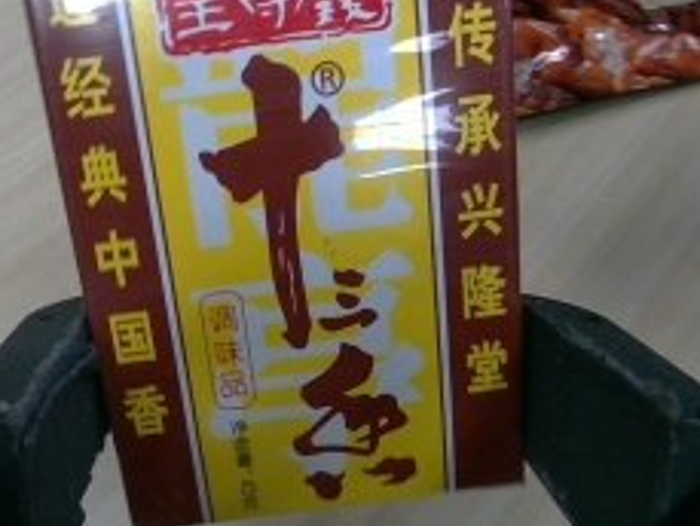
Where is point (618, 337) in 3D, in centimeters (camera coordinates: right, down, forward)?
(3.3, 0.9, 8.7)

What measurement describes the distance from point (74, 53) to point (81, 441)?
0.05 meters

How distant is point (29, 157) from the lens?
22.7 cm

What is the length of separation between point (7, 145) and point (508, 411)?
212mm

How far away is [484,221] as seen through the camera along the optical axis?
85mm

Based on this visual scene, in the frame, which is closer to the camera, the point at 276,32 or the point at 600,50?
the point at 276,32

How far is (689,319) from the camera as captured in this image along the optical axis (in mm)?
195

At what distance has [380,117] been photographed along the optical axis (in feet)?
0.27

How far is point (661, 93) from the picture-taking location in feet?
0.83

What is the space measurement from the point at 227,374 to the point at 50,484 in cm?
2.5

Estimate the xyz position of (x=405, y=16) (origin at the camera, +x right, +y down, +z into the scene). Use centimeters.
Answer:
(0.6, -2.8, 7.9)

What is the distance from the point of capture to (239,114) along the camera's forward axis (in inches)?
3.08

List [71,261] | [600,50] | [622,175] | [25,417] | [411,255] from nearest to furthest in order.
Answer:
[25,417] < [411,255] < [71,261] < [622,175] < [600,50]

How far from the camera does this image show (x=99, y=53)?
0.07 meters

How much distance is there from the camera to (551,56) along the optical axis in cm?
24.7

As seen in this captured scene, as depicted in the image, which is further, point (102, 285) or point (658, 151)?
point (658, 151)

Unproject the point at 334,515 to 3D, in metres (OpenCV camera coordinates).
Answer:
(-0.004, 0.061, 0.157)

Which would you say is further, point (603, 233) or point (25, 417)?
point (603, 233)

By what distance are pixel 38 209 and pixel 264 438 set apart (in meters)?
0.16

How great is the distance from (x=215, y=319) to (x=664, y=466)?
52mm

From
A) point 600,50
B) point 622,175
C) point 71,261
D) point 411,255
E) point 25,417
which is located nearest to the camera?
point 25,417

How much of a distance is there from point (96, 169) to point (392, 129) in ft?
0.12

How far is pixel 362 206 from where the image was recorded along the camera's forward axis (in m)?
0.08
